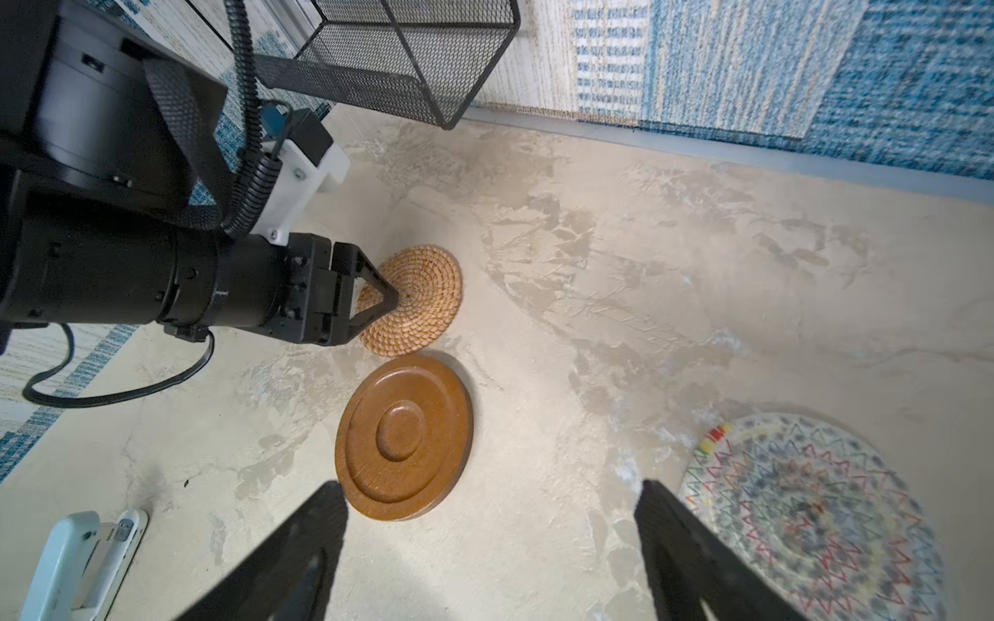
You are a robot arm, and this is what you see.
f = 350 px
Prompt: Would you say the wooden coaster near (405, 428) is less than 9.1cm from the gripper's fingertips? (Y/N)
Response: N

Prompt: How far left or right should I steer the arm to line up with the woven coaster near (419, 270), in cm? Tell me briefly.
Response: 6.3cm left to line up with the woven coaster near (419, 270).

Prompt: Is the gripper going to be short of the woven coaster near (419, 270) even after moving 20cm in the direction it points? (Y/N)
Response: Y

